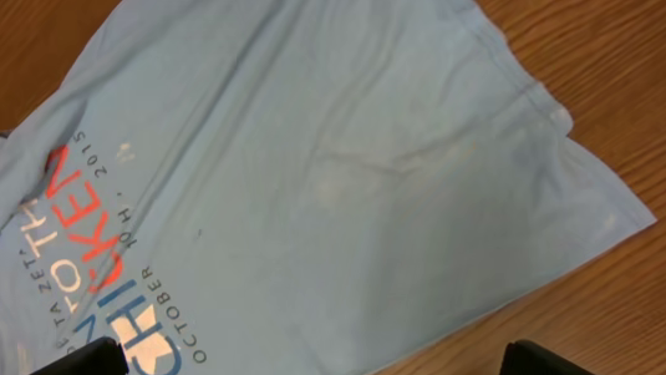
Which half of the photo should I crop off to remove the red lettering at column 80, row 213, left or right? Answer in JSON.
Answer: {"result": "left"}
If I rotate the picture 270 degrees clockwise, is the gripper above or below the red lettering? Answer in JSON.
Answer: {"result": "above"}
